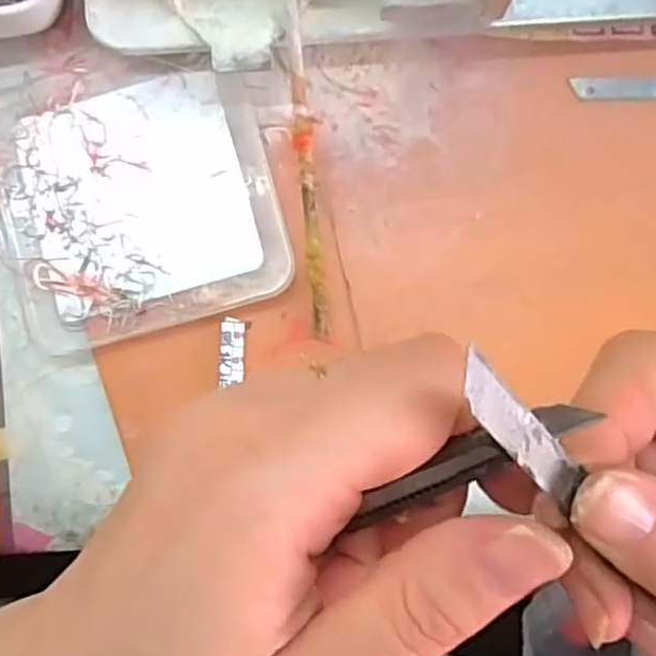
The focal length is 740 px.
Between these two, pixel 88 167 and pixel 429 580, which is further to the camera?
pixel 88 167

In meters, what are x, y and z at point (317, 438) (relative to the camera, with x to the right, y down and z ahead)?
(-0.002, 0.020, 0.131)

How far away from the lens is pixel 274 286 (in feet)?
0.929

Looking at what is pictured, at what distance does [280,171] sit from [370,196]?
3.7cm

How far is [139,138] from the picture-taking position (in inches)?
11.45

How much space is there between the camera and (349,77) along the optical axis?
0.959 ft

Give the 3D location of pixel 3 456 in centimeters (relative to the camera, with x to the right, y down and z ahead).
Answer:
(-13.0, 5.1, 28.6)

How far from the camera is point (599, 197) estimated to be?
0.292 metres

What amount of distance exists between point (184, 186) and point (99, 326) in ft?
0.211

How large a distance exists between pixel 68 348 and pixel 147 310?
36 mm

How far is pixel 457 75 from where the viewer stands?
0.293 metres

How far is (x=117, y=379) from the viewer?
11.18 inches

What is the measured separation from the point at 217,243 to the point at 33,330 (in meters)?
0.080

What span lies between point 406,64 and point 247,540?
22.3 centimetres

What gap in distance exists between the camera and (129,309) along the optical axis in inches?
11.20

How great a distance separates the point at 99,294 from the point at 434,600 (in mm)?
201

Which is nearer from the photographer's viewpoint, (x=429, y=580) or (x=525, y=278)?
(x=429, y=580)

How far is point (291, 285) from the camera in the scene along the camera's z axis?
288 millimetres

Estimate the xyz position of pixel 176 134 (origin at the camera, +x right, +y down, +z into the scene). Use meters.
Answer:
(-0.060, -0.076, 0.290)

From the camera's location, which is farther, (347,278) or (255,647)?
(347,278)

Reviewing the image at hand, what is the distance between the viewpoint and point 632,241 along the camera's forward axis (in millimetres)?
292
